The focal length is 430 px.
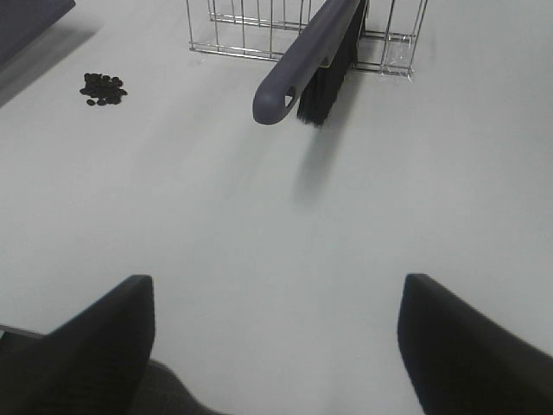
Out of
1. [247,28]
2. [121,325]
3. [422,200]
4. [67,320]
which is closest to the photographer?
[121,325]

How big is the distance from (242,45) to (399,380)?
455 mm

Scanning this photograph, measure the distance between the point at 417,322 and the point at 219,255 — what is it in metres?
0.29

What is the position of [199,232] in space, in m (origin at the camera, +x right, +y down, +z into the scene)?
(-0.072, 0.037, 0.404)

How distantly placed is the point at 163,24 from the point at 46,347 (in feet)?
2.02

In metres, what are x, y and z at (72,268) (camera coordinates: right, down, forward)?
(-0.179, 0.066, 0.382)

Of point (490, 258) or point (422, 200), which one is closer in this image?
point (490, 258)

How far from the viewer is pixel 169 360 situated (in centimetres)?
33.3

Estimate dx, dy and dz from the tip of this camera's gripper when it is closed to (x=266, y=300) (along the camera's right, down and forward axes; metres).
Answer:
(-0.009, 0.059, 0.241)

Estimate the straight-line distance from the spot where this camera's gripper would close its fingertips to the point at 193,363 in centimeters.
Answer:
24.2

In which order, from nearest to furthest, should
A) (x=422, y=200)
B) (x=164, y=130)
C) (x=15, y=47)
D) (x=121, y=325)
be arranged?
(x=121, y=325)
(x=422, y=200)
(x=164, y=130)
(x=15, y=47)

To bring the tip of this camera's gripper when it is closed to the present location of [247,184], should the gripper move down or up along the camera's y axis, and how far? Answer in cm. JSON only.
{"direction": "up", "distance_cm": 3.9}

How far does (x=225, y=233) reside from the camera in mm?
402

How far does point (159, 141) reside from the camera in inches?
18.81

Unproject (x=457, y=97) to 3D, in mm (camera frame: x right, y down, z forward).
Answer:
(217, -115, 524)

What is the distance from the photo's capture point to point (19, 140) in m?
0.48

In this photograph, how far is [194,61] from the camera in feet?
1.87

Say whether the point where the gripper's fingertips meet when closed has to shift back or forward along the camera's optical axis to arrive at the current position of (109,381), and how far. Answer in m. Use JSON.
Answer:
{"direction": "back", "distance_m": 0.031}

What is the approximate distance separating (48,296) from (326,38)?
0.33 metres

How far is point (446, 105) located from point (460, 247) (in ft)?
0.65

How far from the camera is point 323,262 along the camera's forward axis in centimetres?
38.4

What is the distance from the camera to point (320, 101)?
473 millimetres

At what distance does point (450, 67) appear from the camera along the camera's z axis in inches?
22.06

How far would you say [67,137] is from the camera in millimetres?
480

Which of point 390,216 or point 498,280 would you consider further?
point 390,216

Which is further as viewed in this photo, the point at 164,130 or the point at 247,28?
the point at 247,28

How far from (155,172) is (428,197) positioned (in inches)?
10.93
